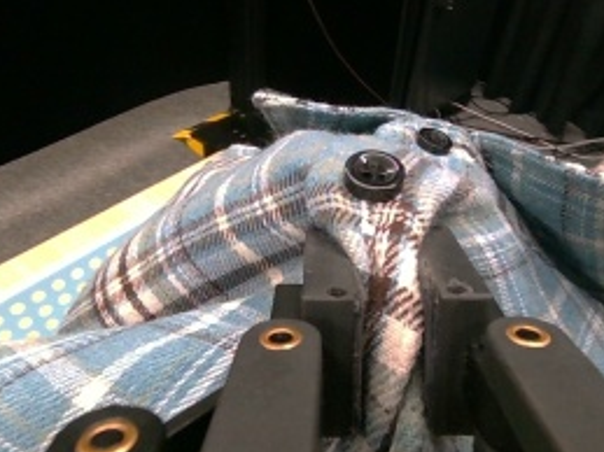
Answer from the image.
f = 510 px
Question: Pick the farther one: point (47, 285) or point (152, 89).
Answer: point (152, 89)

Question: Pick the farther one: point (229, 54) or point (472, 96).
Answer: point (472, 96)

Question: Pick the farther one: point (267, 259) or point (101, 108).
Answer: point (101, 108)

